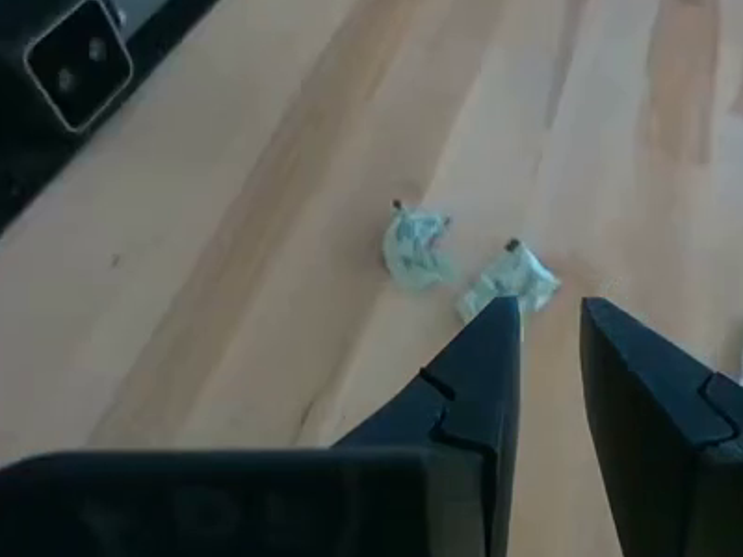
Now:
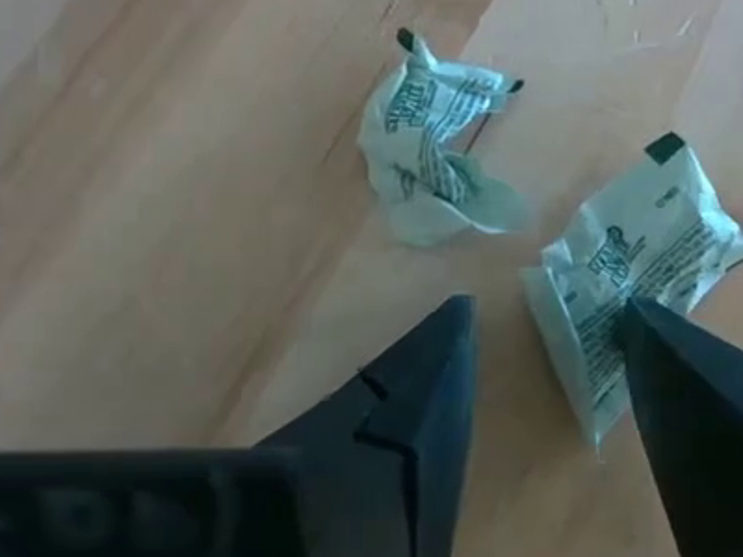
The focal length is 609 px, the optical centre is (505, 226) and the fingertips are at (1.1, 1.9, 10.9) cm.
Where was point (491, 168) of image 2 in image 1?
[441, 256]
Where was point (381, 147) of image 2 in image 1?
[395, 249]
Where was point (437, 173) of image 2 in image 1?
[422, 257]
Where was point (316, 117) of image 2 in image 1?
[358, 242]
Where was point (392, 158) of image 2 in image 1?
[401, 253]
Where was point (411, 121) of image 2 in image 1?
[408, 237]
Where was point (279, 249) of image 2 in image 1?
[350, 300]
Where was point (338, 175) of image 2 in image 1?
[372, 266]
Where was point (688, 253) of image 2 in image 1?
[531, 287]
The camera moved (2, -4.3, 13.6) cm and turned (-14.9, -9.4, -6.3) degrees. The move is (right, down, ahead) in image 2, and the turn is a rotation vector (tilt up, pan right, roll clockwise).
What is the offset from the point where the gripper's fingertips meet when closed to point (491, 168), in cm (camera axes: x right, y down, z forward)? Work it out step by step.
In image 1: (441, 256)
Lens distortion: small
With the camera's turn undone = (441, 256) rotated by (14.9, 9.4, 6.3) degrees = (547, 94)
Parallax in y = 94 - 168 = -74 px
Pixels from centre = 94 - 226 = -132 px
Depth = (focal length × move down - pixels from centre × move ahead) / parallax = (609 × (-4.3) - (-132) × 13.6) / (-74) = (-2618.7 - (-1795.2)) / (-74) = -823.5 / (-74) = 11.1 cm
Right of the camera = (x - centre x) × depth / focal length = (491 - 505) × 11.1 / 609 = -0.3 cm
Down from the camera = (y - centre y) × depth / focal length = (168 - 226) × 11.1 / 609 = -1.1 cm
Offset = (right, down, depth) - fingertips = (-0.3, -1.1, 11.1) - (1.1, 1.9, 10.9) = (-1.4, -3.0, 0.2) cm
Between the fingers? no
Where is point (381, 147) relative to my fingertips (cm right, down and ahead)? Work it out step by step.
In image 1: (395, 249)
Lens distortion: small
With the camera's turn undone = (395, 249) rotated by (14.9, 9.4, 6.3) degrees = (502, 82)
Parallax in x = 502 - 381 = 121 px
Pixels from centre = 502 - 505 = -3 px
Depth = (focal length × move right - pixels from centre × move ahead) / parallax = (609 × 2 - (-3) × 13.6) / 121 = (1218 - (-40.8)) / 121 = 1258.8 / 121 = 10.4 cm
Right of the camera = (x - centre x) × depth / focal length = (381 - 505) × 10.4 / 609 = -2.1 cm
Down from the camera = (y - centre y) × depth / focal length = (147 - 226) × 10.4 / 609 = -1.3 cm
Offset = (right, down, depth) - fingertips = (-2.1, -1.3, 10.4) - (1.1, 1.9, 10.9) = (-3.2, -3.2, -0.5) cm
Between the fingers? no
